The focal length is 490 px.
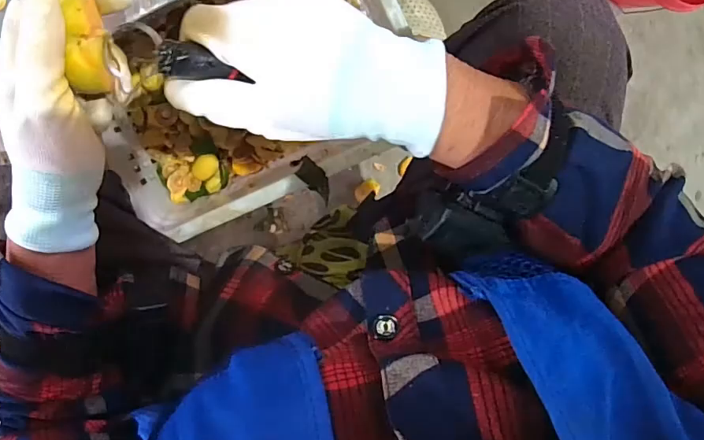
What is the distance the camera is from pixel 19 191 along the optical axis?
8.53 inches

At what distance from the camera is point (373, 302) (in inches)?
10.50

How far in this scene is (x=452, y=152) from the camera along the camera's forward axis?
24.5cm

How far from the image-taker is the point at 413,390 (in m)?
0.204

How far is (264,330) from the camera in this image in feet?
1.075

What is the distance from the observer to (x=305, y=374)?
233mm

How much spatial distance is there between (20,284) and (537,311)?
0.276m

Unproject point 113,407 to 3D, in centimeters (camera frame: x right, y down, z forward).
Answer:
(-16.8, 14.1, 30.4)

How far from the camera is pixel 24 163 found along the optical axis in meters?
0.204

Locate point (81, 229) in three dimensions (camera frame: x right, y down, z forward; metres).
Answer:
(-0.155, 0.007, 0.249)

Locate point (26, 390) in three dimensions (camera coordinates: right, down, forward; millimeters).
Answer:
(-202, 114, 243)

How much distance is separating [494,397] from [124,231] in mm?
321

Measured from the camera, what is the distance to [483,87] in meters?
0.244

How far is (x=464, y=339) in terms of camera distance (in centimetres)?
23.9

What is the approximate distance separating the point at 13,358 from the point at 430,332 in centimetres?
25.6
